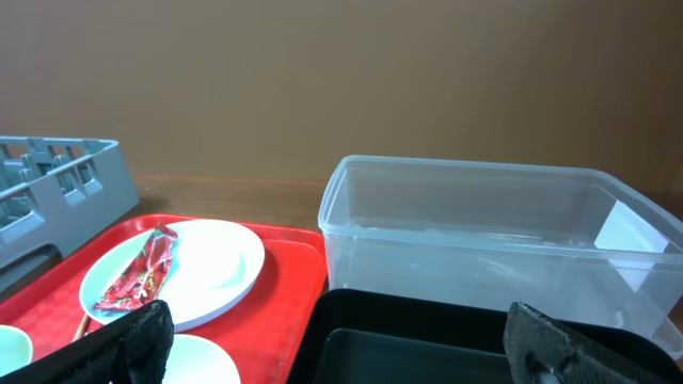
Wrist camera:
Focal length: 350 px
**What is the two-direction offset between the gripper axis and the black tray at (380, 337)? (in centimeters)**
right 3.7 cm and down 18.1 cm

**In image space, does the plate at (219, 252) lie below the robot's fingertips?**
no

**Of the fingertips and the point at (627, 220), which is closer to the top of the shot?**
the point at (627, 220)

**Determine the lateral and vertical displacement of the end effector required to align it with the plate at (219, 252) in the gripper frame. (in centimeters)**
left 14.7 cm and down 17.1 cm

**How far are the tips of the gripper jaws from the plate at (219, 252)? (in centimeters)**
35.9 cm

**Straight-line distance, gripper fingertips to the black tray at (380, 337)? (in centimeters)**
24.4 cm

